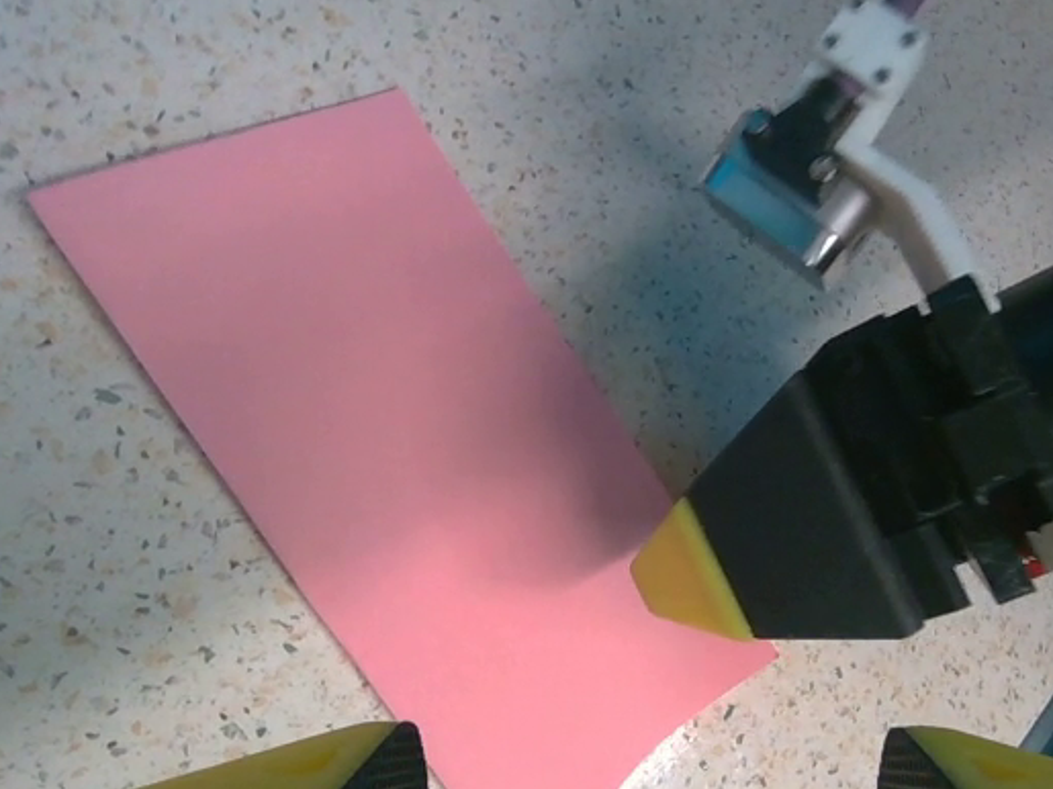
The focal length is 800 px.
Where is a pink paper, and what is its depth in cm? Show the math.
Location: (301, 274)
Endpoints: (212, 142), (643, 756)
Apparent size = √((643 − 212)² + (756 − 142)²) = 750 px
Real size ≈ 19.8 cm
Distance = focal length × real size / apparent size = 800 × 19.8 / 750 = 21.1 cm
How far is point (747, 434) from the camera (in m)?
0.170
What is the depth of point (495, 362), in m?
0.226
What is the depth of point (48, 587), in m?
0.163
